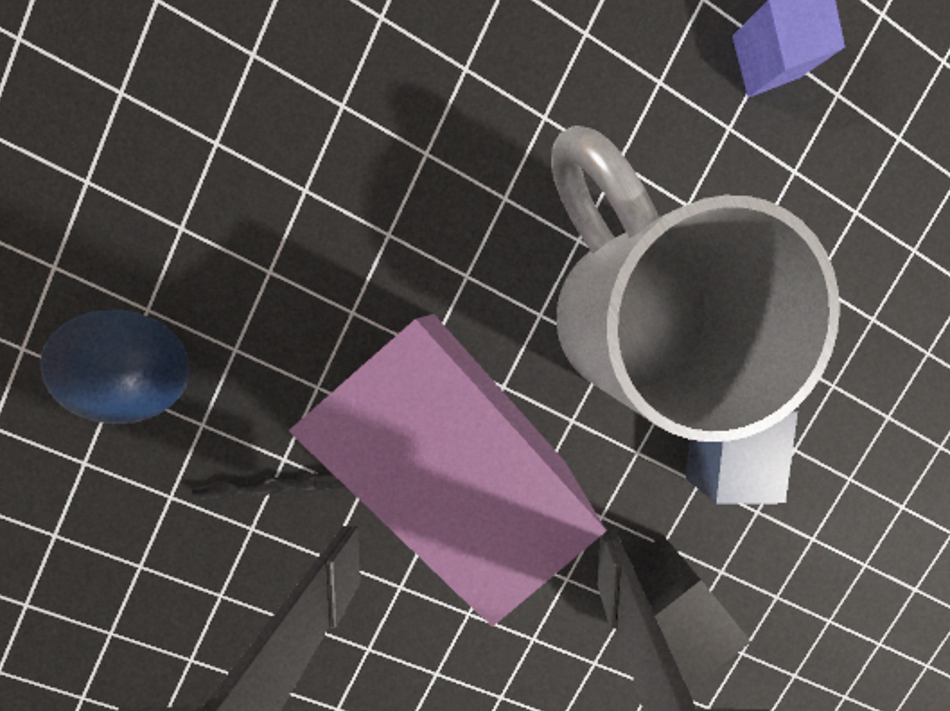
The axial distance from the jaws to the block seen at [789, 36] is 39 mm.
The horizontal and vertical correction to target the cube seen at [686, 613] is 80 mm right and 38 mm down.
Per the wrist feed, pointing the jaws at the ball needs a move up.
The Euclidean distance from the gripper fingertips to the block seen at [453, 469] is 39 mm.
